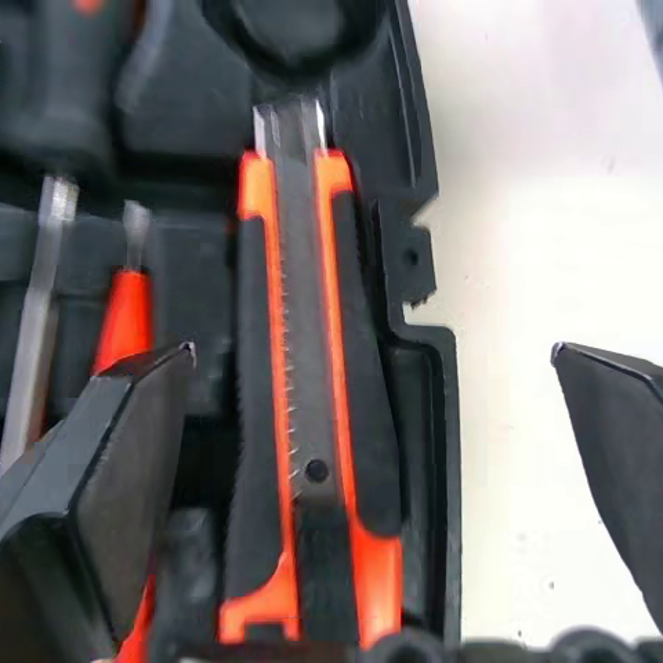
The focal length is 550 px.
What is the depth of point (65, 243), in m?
0.13
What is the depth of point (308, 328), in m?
0.13
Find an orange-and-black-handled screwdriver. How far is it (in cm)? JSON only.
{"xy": [312, 544], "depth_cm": 11.6}
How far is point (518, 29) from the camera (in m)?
0.21
